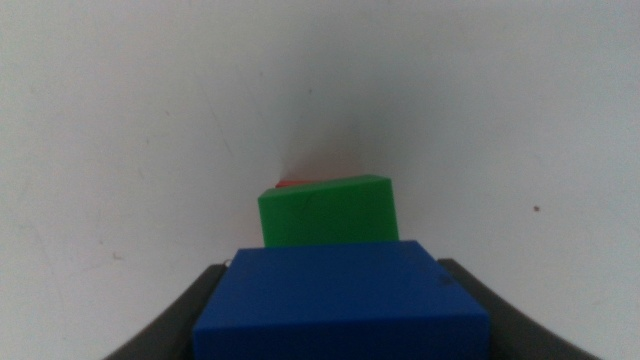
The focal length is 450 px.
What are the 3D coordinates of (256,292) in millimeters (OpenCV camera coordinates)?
(-15, 27, 107)

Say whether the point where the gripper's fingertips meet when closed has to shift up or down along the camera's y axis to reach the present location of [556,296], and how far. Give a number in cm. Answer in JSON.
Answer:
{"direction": "down", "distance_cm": 3.9}

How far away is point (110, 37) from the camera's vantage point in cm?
25.4

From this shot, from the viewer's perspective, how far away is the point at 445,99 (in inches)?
10.51

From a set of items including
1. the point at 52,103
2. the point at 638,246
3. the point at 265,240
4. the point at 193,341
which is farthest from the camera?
the point at 638,246

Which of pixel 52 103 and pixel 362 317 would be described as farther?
pixel 52 103

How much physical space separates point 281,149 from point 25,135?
14.3 centimetres

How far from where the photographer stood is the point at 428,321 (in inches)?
3.71

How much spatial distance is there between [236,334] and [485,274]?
217 millimetres

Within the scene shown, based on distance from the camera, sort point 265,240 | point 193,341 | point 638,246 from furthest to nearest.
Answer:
point 638,246
point 265,240
point 193,341

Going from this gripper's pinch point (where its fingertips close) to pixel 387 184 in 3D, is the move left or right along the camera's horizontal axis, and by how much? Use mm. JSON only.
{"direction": "right", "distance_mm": 21}

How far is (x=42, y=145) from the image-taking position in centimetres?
25.6

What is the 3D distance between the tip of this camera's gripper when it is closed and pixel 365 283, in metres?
0.01

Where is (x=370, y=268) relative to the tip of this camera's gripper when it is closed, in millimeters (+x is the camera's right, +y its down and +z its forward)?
(10, -6, 7)

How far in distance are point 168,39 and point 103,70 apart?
0.04 meters

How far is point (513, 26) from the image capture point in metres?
0.27

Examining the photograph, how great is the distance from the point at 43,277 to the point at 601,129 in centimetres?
33.9

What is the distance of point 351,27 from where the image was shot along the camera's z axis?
26.3 centimetres

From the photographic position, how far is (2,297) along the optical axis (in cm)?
26.2

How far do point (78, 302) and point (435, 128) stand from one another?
0.758ft

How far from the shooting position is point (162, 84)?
0.26 metres

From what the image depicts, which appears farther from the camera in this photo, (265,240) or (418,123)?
(418,123)

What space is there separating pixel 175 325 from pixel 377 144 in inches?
7.71

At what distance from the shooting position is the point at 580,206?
0.896 feet

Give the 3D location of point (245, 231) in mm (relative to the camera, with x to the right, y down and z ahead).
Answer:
(-43, 30, 264)

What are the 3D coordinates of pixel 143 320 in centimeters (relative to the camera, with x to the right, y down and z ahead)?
(-10.3, 8.2, 26.6)

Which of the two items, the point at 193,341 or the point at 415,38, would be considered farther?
the point at 415,38
